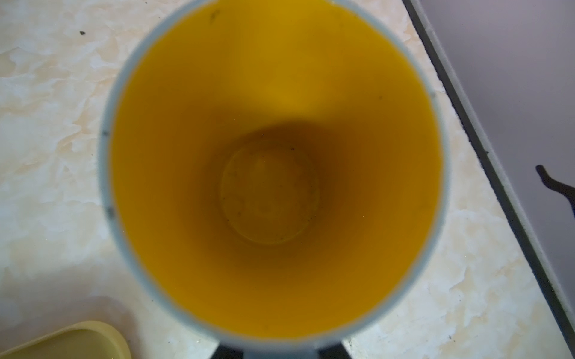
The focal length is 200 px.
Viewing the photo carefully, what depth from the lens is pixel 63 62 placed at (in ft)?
0.65

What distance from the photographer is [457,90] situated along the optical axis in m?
0.27

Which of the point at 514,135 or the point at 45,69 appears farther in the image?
the point at 514,135

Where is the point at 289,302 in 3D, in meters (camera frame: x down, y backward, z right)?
(0.041, -0.066, 0.003)

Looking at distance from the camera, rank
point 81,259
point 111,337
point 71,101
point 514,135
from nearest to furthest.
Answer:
point 111,337, point 81,259, point 71,101, point 514,135

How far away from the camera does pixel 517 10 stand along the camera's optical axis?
20.2 centimetres

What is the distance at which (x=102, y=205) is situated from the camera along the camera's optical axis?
17.3 centimetres

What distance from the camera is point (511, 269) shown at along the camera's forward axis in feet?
0.60

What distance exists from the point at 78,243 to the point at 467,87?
0.45 metres

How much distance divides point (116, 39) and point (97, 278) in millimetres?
212

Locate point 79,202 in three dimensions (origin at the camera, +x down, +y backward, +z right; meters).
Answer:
(0.026, -0.172, -0.171)

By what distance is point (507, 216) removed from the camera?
0.618 ft

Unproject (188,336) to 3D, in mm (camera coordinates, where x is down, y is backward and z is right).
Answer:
(122, -158, -71)

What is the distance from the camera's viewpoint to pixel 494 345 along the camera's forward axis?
0.559 ft

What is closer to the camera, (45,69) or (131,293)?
(131,293)

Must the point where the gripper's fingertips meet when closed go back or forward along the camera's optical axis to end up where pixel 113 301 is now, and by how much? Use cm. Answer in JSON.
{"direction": "forward", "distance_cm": 6.4}

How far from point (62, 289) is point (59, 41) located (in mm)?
220

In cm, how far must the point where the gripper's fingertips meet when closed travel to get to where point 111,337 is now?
14.0

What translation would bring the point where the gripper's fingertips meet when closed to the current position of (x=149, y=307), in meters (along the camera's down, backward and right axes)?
(0.052, -0.065, -0.101)

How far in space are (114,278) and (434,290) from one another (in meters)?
0.27

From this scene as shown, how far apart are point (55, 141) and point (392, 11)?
37.0 cm

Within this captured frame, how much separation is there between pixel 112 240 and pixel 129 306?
0.05 meters

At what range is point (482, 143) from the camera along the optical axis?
10.07 inches

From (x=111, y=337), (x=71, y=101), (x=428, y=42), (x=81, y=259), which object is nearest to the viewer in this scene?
(x=111, y=337)

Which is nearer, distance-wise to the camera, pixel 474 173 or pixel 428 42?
pixel 474 173

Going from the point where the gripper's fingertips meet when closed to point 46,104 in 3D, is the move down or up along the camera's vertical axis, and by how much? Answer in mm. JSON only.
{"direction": "up", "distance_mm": 108}

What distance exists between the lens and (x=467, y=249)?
0.18 metres
